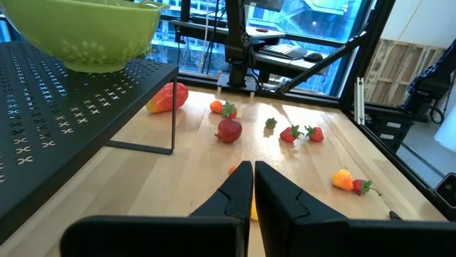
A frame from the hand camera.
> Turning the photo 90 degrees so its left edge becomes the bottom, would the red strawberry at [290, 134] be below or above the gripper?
Above
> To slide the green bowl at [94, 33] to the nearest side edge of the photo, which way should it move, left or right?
Left
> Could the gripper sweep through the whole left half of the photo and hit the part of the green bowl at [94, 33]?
Yes
